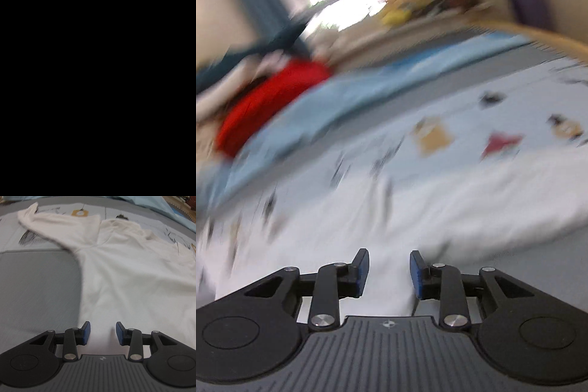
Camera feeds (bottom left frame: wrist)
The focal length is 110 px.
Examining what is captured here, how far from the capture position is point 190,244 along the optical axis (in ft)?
1.315

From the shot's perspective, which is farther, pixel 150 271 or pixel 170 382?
pixel 150 271

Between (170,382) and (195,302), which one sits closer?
(170,382)

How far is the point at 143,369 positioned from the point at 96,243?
278 millimetres

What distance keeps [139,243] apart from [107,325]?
0.785 ft

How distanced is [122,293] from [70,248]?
16.4cm

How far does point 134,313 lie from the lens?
200mm

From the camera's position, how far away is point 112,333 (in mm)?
182

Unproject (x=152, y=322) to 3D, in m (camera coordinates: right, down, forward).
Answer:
(0.108, 0.056, 0.198)

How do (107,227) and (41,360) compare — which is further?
(107,227)

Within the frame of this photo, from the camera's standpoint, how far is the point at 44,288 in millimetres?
204

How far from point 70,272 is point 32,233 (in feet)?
0.663

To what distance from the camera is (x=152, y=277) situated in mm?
226

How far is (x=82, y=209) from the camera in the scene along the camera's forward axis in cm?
34.2

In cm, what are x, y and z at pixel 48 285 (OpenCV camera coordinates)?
(-9.8, -1.7, 20.7)

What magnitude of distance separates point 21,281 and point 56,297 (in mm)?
95

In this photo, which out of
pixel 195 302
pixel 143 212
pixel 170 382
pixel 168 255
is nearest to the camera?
pixel 170 382

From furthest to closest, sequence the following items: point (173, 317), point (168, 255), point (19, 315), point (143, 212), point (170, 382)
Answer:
point (143, 212)
point (168, 255)
point (173, 317)
point (19, 315)
point (170, 382)

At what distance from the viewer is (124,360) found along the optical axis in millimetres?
55

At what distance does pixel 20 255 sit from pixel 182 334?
44.3 cm

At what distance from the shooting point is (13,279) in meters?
0.199

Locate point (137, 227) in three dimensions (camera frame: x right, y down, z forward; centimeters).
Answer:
(12.0, -20.7, 29.0)

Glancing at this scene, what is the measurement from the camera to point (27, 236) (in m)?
0.254
